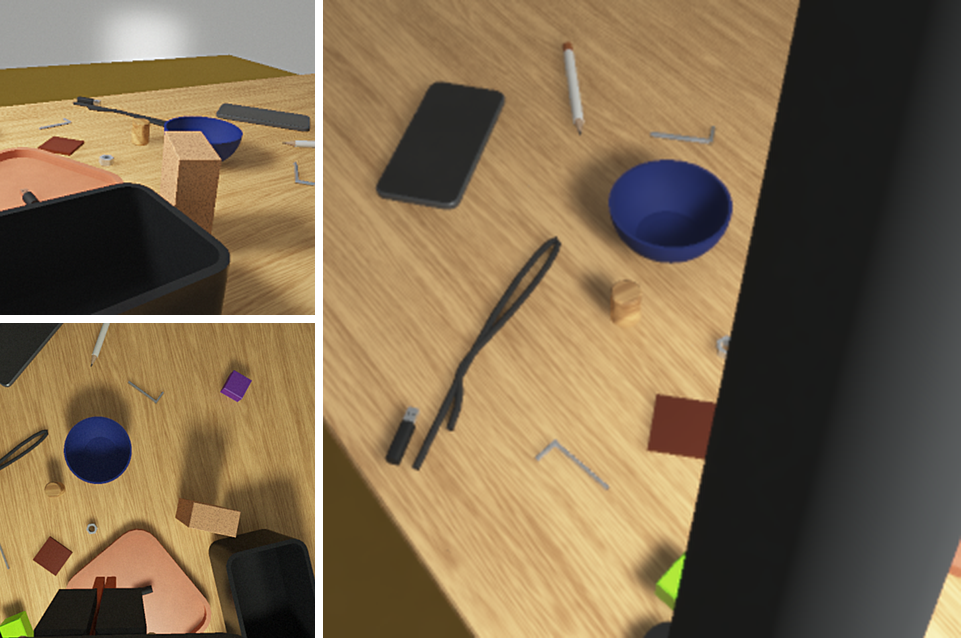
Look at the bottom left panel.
Checking: how far is the tile at x=53, y=556 from point x=113, y=522? Answer in a sentence.
The straight-line distance between the tile at x=53, y=556 and point x=113, y=522 is 4.4 in.

Tell me how far it is between the plug at x=147, y=590 and the bowl at x=98, y=450. Answer in a sentence.
As the crow flies, the plug at x=147, y=590 to the bowl at x=98, y=450 is 9.5 in.

The hex key at x=1, y=549 — depth? Answer in a sentence.
The picture puts the hex key at x=1, y=549 at a depth of 15.3 in.

Which lies at the greater depth: the box at x=207, y=517 or the tile at x=53, y=556? Answer in a sentence.
Of the box at x=207, y=517 and the tile at x=53, y=556, the more remote from the camera is the tile.

Please verify whether the lens is less than 7 in from the cylinder at x=55, y=489.
no

What distance is point x=84, y=566 from the camera at? Answer in a sentence.
Looking through the camera, point x=84, y=566 is about 15.9 in away.

How far is the tray at x=153, y=569 away from the nut at x=92, y=532? Answer in a sentence.
The estimated distance from the nut at x=92, y=532 to the tray at x=153, y=569 is 4.7 in.

